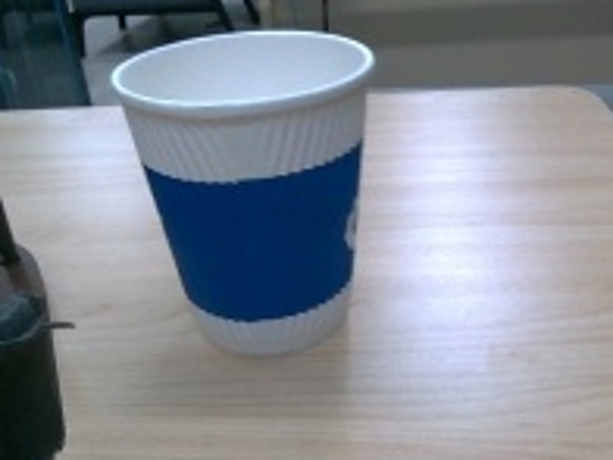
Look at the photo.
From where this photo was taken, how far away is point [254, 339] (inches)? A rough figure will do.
approx. 9 inches
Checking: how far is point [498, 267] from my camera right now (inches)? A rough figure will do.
approx. 10 inches
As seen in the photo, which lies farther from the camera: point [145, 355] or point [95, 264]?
point [95, 264]
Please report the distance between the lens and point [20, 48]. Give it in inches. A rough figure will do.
approx. 66 inches
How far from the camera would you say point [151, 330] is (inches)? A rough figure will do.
approx. 10 inches
